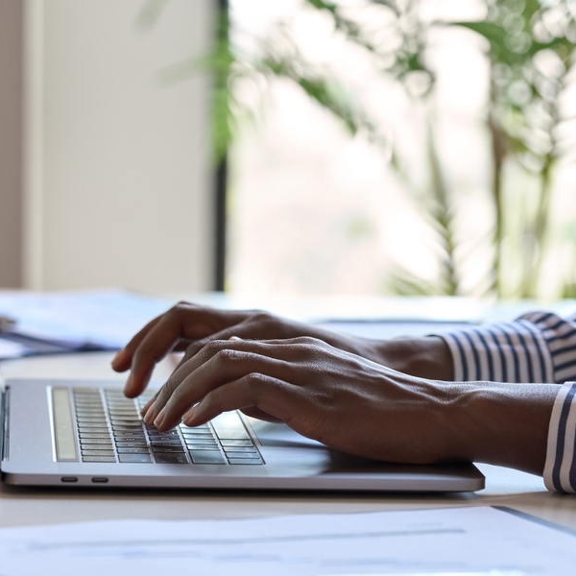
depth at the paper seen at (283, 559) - 55.9 cm.
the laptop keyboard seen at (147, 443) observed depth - 72.6 cm.
